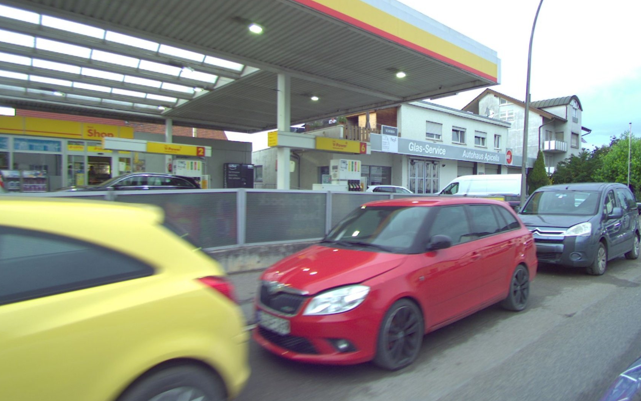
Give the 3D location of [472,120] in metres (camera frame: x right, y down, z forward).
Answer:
(12.18, -6.17, 29.72)

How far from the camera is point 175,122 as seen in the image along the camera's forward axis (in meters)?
23.4

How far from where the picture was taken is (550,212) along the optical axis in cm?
750

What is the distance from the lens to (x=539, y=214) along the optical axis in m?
8.22

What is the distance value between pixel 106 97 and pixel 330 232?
16518mm

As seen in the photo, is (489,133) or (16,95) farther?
(489,133)

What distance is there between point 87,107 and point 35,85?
3134 mm

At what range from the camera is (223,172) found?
24027 millimetres

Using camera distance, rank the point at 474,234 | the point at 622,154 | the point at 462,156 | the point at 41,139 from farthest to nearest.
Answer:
the point at 622,154
the point at 462,156
the point at 41,139
the point at 474,234

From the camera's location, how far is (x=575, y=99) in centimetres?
4245

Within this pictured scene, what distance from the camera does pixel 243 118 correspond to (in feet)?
71.4

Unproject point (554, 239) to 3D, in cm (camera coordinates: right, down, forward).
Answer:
(435, 71, 691)

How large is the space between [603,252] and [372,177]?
65.5 feet

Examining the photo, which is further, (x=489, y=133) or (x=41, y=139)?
(x=489, y=133)

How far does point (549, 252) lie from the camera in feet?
22.6

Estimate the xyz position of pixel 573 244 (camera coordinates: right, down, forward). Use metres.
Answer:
(4.54, 0.76, 6.66)

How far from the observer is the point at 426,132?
26047mm

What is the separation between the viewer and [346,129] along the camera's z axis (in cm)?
2155

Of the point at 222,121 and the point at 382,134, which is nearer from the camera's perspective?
the point at 382,134

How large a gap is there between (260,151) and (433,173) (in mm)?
12704

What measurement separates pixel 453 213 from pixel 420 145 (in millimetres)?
20380

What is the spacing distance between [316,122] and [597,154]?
1594 inches

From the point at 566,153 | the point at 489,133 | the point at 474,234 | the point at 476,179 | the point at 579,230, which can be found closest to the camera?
the point at 474,234
